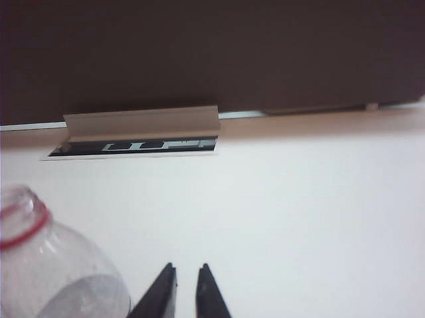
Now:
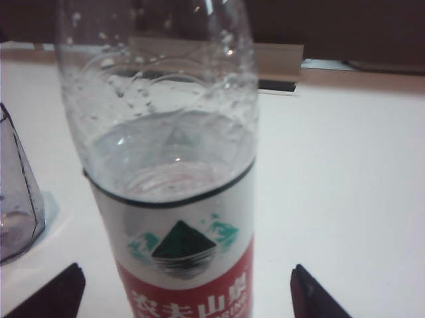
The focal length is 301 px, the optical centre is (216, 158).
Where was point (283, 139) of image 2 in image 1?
[202, 206]
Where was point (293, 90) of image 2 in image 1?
[213, 149]
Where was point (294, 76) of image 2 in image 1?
[214, 130]
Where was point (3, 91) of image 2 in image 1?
out of view
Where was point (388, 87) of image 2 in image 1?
[287, 131]
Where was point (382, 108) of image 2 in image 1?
[280, 157]
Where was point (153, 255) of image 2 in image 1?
out of view
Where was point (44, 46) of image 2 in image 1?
out of view
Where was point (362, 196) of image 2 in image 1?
[257, 254]
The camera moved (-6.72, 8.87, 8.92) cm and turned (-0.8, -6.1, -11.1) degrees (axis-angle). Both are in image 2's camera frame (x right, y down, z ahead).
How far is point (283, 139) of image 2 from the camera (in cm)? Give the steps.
In image 1: (202, 206)
Lens distortion: small
With the camera's turn undone = (202, 206) rotated by (0.8, 6.1, 11.1) degrees = (225, 201)
Parallax in y = 201 - 139 = 62 px
Pixels from centre = 201 - 158 = 43 px
Depth = (focal length * move down - pixels from centre * move ahead) / parallax = (301 * 8.87 - 43 * 8.92) / 62 = (2669.87 - 383.56) / 62 = 2286.31 / 62 = 36.9 cm
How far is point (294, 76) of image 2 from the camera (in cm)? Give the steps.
In image 1: (214, 130)
Lens distortion: small
With the camera's turn undone = (214, 130) rotated by (0.8, 6.1, 11.1) degrees = (252, 129)
Parallax in y = 129 - 76 = 53 px
Pixels from centre = 129 - 158 = -29 px
Depth = (focal length * move down - pixels from centre * move ahead) / parallax = (301 * 8.87 - (-29) * 8.92) / 53 = (2669.87 - (-258.68)) / 53 = 2928.55 / 53 = 55.3 cm
